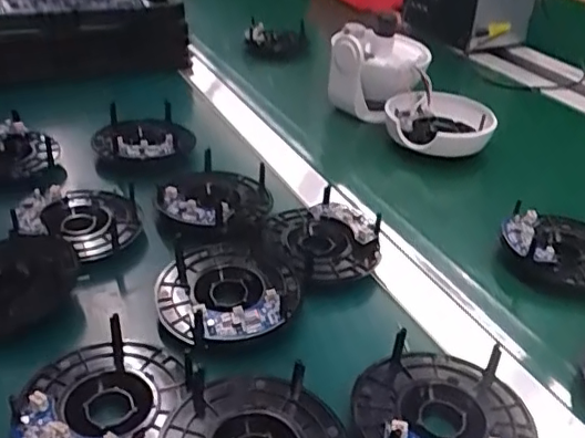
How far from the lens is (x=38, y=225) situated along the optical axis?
0.471 metres

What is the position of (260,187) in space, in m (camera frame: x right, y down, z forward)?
(-0.029, -0.029, 0.577)

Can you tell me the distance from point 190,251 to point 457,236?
25.0 cm

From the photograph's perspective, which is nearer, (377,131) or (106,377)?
(106,377)

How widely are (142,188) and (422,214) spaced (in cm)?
26.2

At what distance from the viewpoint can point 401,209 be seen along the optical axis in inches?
23.24

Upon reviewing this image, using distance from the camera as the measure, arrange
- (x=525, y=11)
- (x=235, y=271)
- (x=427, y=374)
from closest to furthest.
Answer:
(x=427, y=374)
(x=235, y=271)
(x=525, y=11)

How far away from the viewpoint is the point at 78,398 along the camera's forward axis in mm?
353

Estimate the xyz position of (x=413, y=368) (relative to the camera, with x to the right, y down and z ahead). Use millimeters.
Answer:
(76, 94, 393)

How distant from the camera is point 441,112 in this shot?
754mm

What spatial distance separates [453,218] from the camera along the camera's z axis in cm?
60.4

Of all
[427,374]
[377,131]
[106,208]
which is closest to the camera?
[427,374]

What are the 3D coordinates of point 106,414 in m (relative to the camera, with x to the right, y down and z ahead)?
(-0.106, 0.111, 0.351)

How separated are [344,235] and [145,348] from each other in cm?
19.9

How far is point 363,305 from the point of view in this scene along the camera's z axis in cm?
47.1

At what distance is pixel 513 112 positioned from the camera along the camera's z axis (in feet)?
3.555

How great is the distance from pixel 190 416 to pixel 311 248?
187 mm

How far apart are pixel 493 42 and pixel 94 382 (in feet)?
2.912

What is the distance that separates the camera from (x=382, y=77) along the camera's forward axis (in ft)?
2.474

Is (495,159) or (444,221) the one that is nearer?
(444,221)

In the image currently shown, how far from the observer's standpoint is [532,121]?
1.087 meters

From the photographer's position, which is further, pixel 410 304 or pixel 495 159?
pixel 495 159

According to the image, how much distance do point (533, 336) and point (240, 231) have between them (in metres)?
0.242
